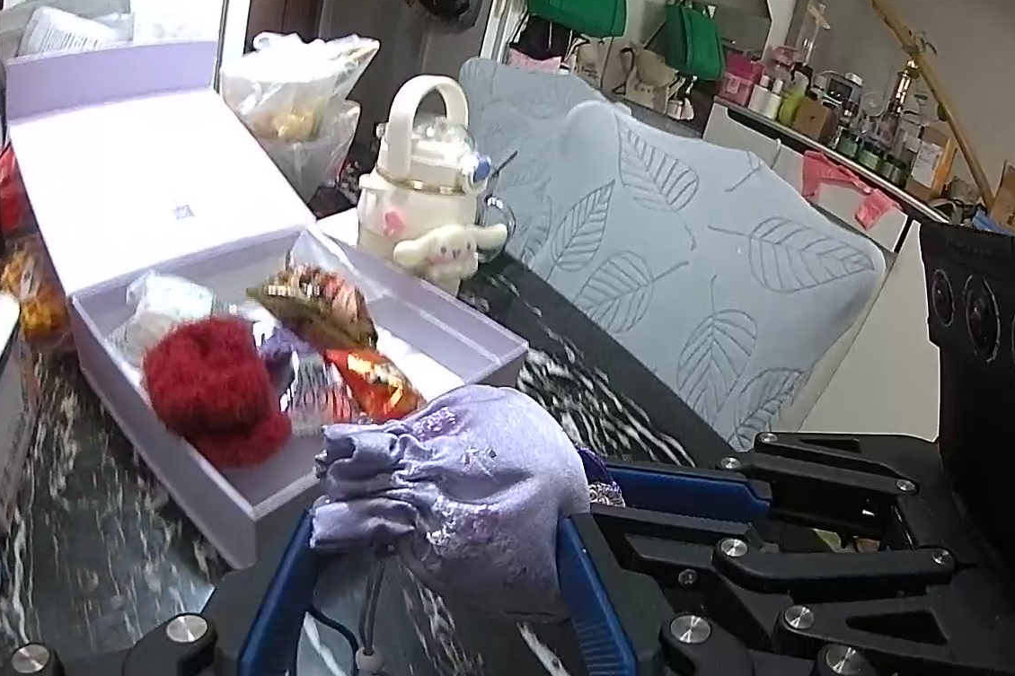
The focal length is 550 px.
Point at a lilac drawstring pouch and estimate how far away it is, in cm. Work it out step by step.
Position in the image: (467, 486)
Edge pixels: (318, 458), (567, 516)
Apparent size = √((567 − 318)² + (516 − 458)²) = 256 px
Actual size ≈ 5.5 cm
Depth = focal length × actual size ÷ apparent size = 550 × 5.5 ÷ 256 = 11.8 cm
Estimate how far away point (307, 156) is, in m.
0.577
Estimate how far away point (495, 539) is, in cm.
10.8
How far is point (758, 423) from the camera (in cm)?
50.2
